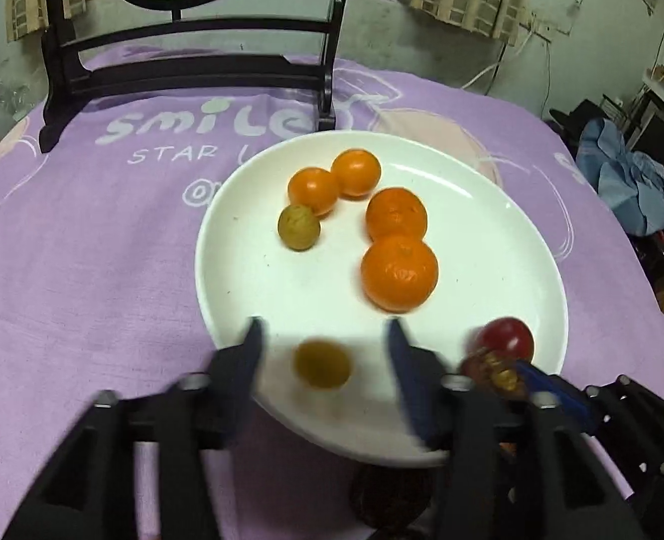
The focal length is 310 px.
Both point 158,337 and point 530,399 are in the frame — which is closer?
point 530,399

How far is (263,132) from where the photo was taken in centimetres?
27.2

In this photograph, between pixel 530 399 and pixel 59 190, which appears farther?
pixel 59 190

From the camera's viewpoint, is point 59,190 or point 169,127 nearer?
point 59,190

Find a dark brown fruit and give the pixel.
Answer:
(489, 370)

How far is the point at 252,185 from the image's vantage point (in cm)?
20.6

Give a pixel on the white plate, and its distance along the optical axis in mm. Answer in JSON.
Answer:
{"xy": [539, 247], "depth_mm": 213}

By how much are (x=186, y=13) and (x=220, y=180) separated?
0.85m

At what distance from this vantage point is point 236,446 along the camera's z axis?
0.437 ft

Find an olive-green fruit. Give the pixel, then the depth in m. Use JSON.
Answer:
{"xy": [298, 227], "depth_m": 0.189}

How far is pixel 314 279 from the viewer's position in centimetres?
19.4

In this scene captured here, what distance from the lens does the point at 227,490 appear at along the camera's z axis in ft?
0.39

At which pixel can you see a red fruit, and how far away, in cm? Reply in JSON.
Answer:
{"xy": [507, 335], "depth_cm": 15.0}

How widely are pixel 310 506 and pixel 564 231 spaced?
34.2 cm

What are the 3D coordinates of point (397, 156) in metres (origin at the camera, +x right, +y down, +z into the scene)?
(0.059, -0.100, 0.259)

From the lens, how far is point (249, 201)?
0.668 feet

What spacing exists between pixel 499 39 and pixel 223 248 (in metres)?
0.93

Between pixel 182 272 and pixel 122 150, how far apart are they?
0.16 m

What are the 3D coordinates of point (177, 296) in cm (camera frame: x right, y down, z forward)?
(-9.3, 1.7, 17.0)

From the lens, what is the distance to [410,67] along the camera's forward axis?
83.0cm

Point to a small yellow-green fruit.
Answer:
[322,364]

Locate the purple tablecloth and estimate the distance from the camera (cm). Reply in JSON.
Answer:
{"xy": [72, 252], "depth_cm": 16.7}

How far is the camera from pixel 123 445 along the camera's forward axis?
0.06m
